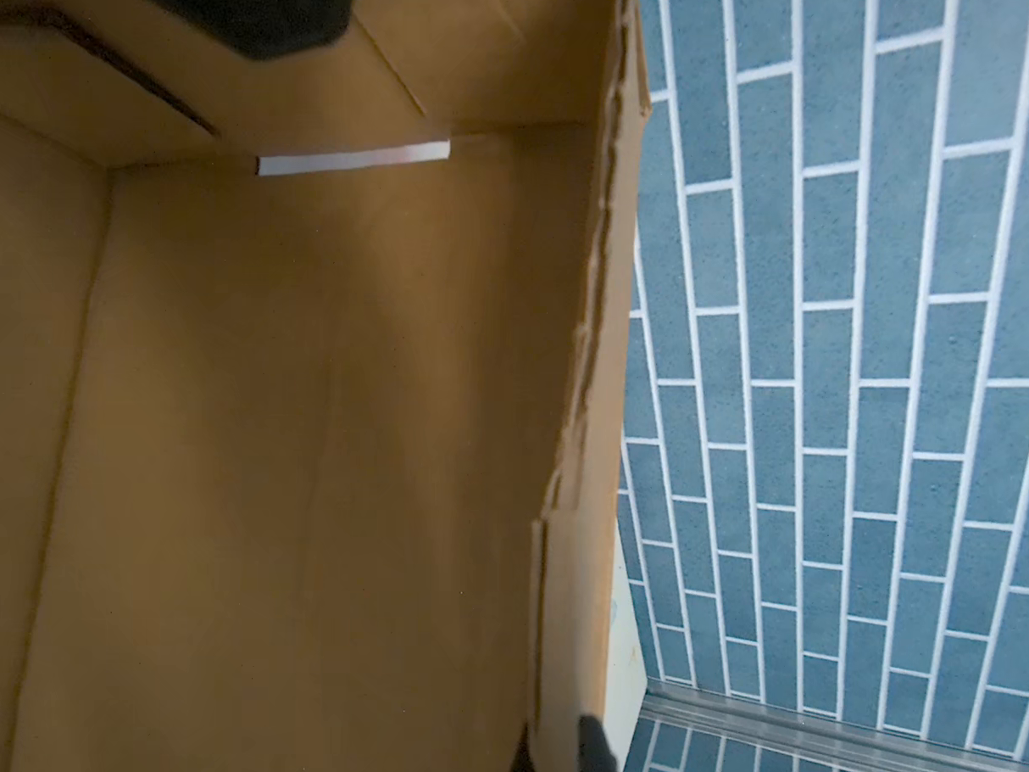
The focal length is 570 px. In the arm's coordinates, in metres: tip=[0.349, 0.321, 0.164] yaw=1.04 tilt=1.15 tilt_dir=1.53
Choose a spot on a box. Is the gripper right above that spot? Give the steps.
Box: pixel (175, 431)
Spot straight below the gripper: (141, 627)
Error right in the image ~ 0.009 m
Error up in the image ~ 0.047 m
Image right, in the arm's axes = (cos(yaw), sin(yaw)) = (cos(1.04), sin(1.04)) = (0.506, 0.862)
Image up, in the arm's axes = (-sin(yaw), cos(yaw)) = (-0.862, 0.506)
Move = error right * image right + error up * image up = 0.009 * (0.506, 0.862) + 0.047 * (-0.862, 0.506) = (-0.036, 0.032) m
Target = tip + move = (0.349, 0.321) + (-0.036, 0.032) = (0.313, 0.353) m
Length of the move = sqrt((-0.036)**2 + 0.032**2) = 0.048 m
Lined up (within 0.02 m)? 0.048 >= 0.02, so no
